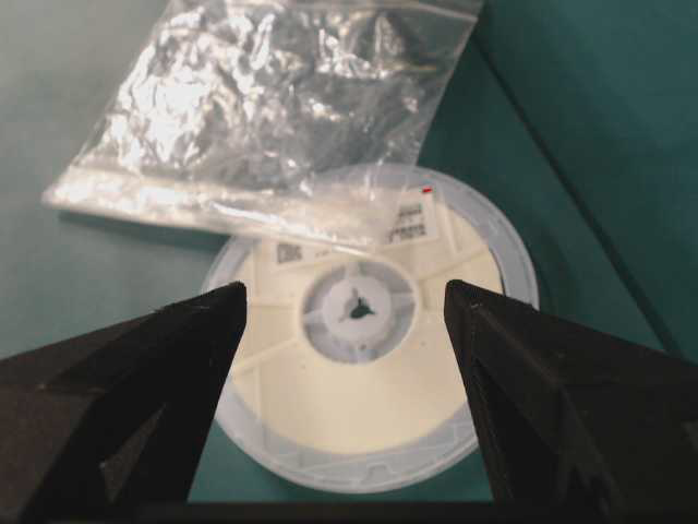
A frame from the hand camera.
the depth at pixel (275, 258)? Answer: About 39.4 cm from the camera.
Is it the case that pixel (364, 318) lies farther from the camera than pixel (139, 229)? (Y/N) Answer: N.
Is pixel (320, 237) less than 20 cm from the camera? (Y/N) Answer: N.
